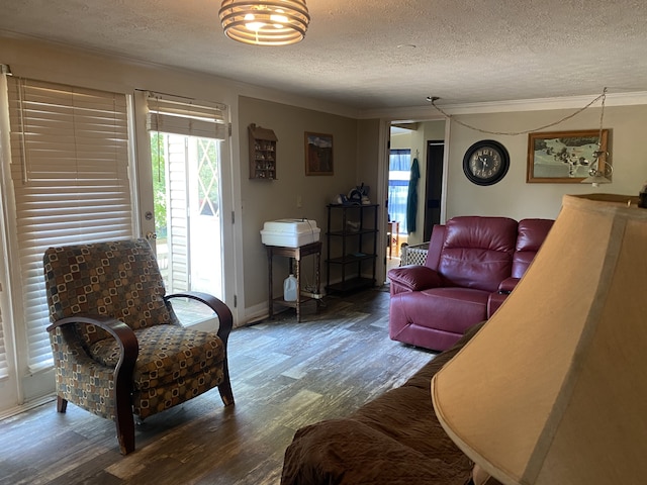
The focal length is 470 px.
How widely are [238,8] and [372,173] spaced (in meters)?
4.25

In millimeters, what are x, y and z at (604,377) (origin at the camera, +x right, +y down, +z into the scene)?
(274, 132, 456)

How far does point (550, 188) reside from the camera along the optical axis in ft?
16.2

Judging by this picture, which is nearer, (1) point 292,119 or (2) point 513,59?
(2) point 513,59

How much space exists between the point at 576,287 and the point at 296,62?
3.15m

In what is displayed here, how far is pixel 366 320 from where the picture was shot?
4570 mm

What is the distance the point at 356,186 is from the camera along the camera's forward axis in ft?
19.8

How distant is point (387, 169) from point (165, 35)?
3.61 meters

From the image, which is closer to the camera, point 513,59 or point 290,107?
point 513,59

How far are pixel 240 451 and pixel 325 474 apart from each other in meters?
1.41

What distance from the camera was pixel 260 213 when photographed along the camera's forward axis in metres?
4.52

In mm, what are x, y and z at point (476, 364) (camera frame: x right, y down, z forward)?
(194, 154, 591)

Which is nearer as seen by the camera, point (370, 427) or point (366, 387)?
point (370, 427)

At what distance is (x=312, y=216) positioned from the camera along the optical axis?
528 centimetres

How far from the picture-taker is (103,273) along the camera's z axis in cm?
278

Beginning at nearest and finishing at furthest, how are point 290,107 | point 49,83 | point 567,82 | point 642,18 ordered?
point 642,18 < point 49,83 < point 567,82 < point 290,107

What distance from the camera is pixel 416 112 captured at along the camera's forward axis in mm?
5516

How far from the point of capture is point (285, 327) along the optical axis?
14.1ft

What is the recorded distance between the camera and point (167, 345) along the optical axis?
2.55 m

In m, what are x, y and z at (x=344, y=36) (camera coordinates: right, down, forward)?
(0.12, -1.18, 2.68)

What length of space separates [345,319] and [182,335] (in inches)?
85.2

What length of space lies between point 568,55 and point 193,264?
3.38 m

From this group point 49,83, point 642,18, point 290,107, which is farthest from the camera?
point 290,107
